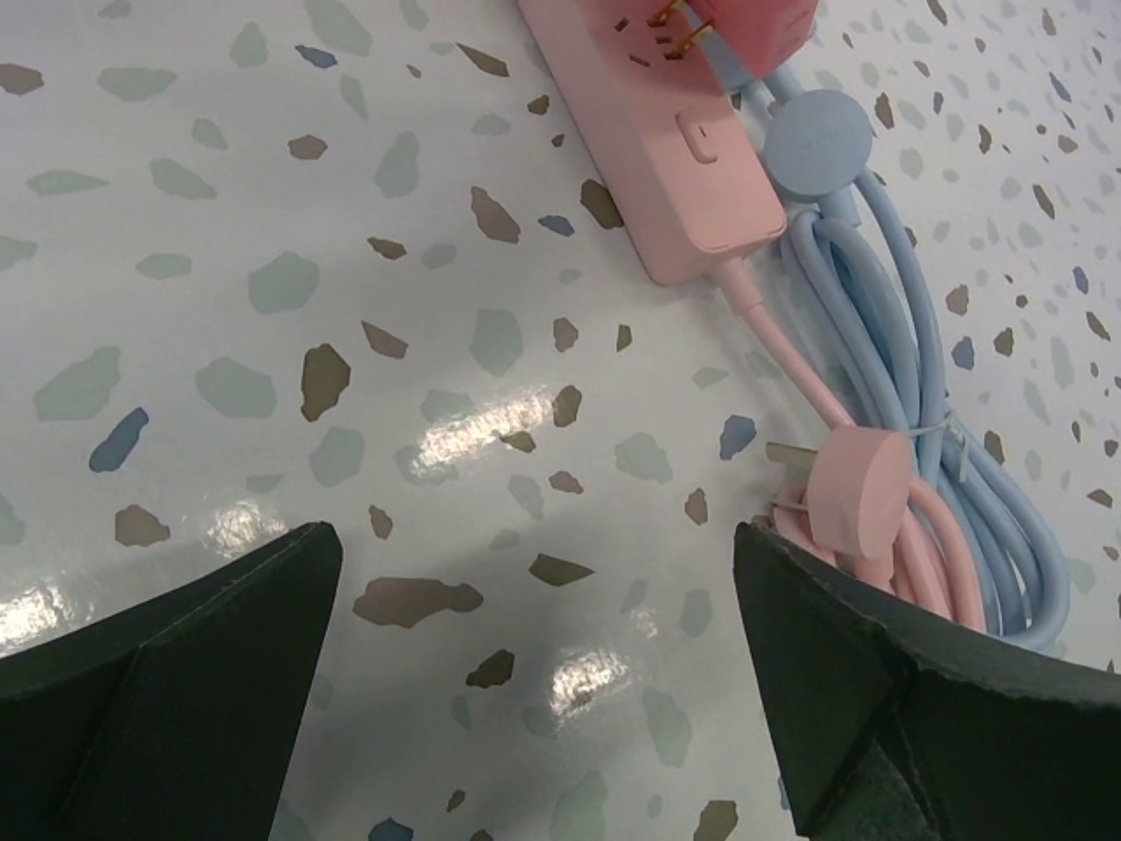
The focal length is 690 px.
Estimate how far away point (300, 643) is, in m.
0.13
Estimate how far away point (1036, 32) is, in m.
0.41
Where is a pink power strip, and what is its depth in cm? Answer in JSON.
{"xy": [678, 165], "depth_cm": 20.5}
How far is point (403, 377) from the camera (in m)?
0.18
